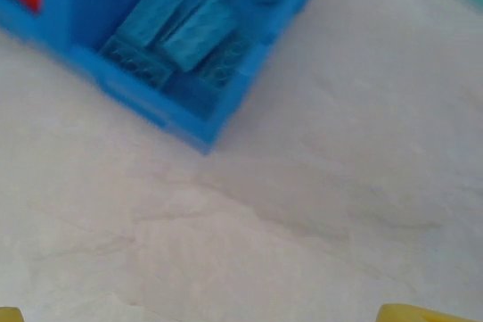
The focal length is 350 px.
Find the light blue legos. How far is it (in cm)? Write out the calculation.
Pixel: (180, 30)
Edge pixels: (171, 61), (227, 7)
Size in the image = √((227 − 171)² + (61 − 7)²) = 78 px
Actual size ≈ 7.0 cm
Depth = focal length × actual size / size in the image = 350 × 7.0 / 78 = 31.4 cm
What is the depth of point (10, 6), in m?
0.280
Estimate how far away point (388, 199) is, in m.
0.342
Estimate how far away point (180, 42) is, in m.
0.305
